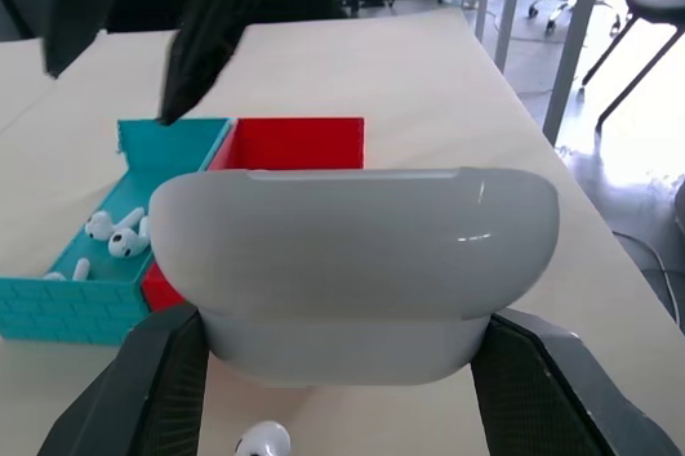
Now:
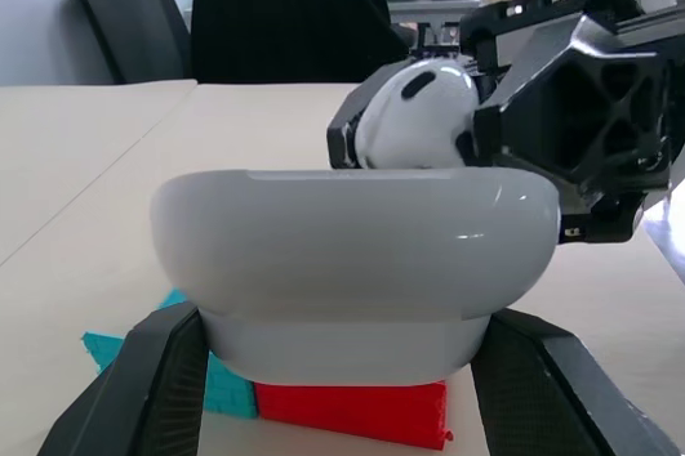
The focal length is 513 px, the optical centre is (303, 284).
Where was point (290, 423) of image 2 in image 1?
hidden
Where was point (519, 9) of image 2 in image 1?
out of view
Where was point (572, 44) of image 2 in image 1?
out of view
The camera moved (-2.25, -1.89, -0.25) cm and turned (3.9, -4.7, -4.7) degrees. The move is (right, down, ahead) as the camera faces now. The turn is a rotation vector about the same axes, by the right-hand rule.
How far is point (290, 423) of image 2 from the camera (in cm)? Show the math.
In image 1: hidden, so can't triangulate
Depth ≈ 23.3 cm
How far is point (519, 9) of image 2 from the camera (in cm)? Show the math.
In image 1: out of view, so can't triangulate
Depth ≈ 13.3 cm
